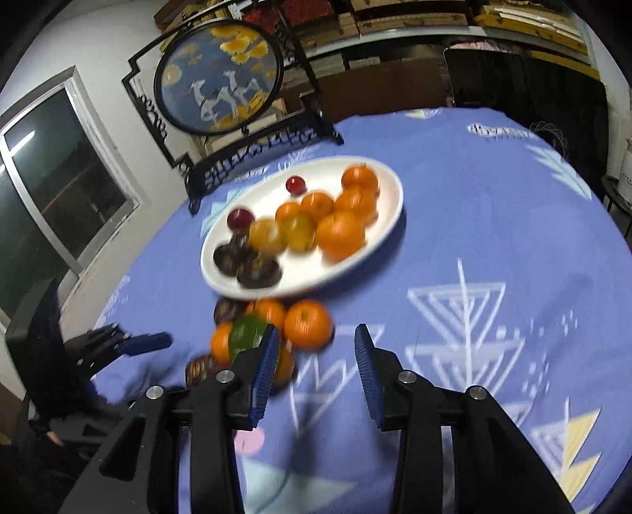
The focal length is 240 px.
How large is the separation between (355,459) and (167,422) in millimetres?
119

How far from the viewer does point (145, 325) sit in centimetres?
28.9

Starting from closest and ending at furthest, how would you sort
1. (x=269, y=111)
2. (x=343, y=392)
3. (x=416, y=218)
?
(x=343, y=392)
(x=416, y=218)
(x=269, y=111)

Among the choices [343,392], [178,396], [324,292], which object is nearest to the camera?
[178,396]

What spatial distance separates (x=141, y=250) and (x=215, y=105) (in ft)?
3.65

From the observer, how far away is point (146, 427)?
4.8 centimetres

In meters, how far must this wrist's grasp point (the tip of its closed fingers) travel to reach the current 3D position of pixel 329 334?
0.05

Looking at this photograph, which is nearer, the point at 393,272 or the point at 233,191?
the point at 393,272

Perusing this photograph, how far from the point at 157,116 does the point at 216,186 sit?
9.92 inches

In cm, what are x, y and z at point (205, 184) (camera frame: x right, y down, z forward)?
(-28.5, -21.7, 54.8)

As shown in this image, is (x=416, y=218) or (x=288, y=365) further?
(x=416, y=218)

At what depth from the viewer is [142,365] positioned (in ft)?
0.78

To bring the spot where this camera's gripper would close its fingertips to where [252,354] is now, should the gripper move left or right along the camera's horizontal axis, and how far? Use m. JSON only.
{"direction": "left", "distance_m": 0.028}

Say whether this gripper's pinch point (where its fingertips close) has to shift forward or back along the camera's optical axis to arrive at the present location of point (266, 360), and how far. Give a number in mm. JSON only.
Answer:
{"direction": "back", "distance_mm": 35}

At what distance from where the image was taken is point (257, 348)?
0.10 metres

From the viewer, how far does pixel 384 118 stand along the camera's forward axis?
541 mm

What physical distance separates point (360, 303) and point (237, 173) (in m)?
0.51

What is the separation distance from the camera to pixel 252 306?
0.652 feet

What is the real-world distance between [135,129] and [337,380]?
1.63 metres

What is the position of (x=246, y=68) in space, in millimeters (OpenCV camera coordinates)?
(-159, -448, 390)

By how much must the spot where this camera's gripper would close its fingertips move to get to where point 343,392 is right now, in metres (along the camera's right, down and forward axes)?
(0.017, 0.051, 0.027)

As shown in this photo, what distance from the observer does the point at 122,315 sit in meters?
0.33

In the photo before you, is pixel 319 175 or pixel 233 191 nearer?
pixel 319 175

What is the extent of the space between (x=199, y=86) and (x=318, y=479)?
2.203ft

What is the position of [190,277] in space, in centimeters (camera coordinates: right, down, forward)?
(-19.0, 1.2, 32.8)

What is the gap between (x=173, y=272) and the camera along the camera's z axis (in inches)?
14.12

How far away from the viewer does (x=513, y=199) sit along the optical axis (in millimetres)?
208
